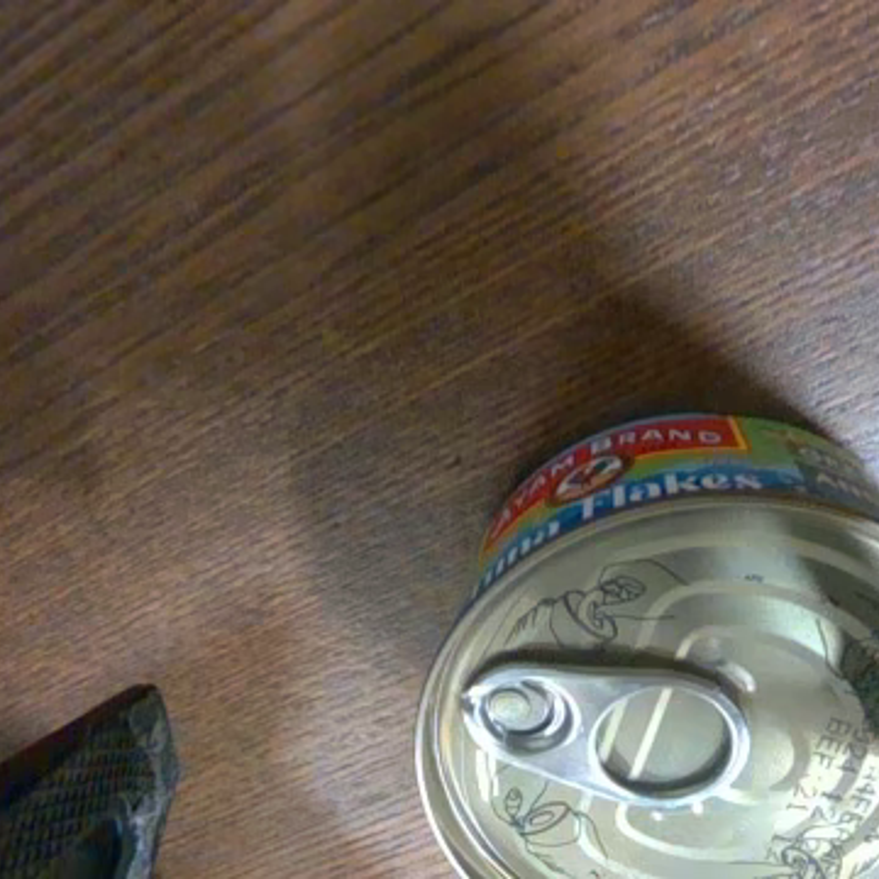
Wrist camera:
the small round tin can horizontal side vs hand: right
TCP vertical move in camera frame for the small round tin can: up
